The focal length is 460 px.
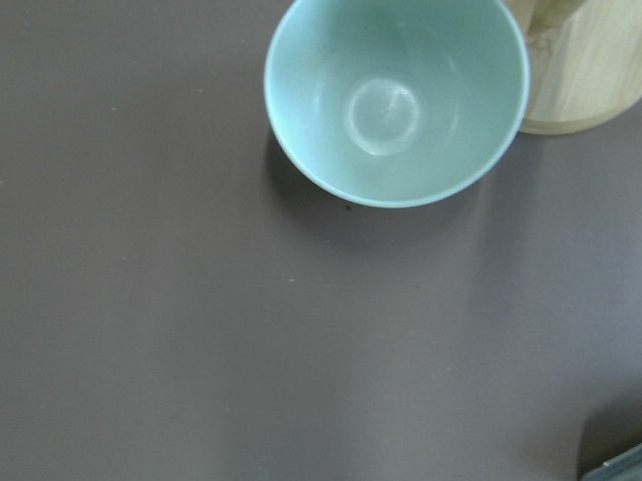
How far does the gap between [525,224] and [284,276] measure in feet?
0.502

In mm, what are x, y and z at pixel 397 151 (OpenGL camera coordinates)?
(47, 54, -287)

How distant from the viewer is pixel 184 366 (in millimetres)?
295

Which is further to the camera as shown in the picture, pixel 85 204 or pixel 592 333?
pixel 85 204

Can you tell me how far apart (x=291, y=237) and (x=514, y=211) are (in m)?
0.140

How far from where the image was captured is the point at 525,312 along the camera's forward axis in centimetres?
28.4

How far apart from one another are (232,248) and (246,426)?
0.113 m

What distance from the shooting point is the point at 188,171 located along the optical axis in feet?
0.987

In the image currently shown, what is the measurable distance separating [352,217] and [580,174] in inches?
5.61

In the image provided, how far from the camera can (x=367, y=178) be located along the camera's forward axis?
0.279 meters

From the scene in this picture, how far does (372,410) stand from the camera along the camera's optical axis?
0.287 metres

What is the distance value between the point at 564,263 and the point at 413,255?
0.091m

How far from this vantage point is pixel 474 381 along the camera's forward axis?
284 millimetres

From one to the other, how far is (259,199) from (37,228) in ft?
0.488

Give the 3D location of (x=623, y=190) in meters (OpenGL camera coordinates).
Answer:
(0.185, 0.030, -0.284)

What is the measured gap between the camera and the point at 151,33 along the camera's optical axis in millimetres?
306

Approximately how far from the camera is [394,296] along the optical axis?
0.289 m

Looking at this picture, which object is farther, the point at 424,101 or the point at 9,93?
the point at 9,93

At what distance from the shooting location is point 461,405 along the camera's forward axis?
0.284 metres

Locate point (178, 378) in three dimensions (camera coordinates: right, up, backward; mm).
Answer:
(-92, -89, -295)

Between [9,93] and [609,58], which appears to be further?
[9,93]
